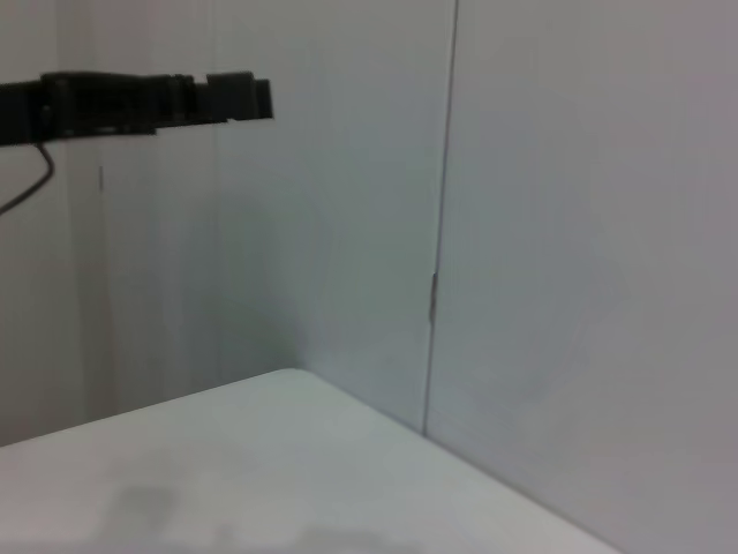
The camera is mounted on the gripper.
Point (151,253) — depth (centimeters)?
Estimated at 113.6 cm.
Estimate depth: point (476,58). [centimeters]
Approximately 59.7 cm.
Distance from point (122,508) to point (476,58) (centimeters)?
Somewhere around 48.4 cm.
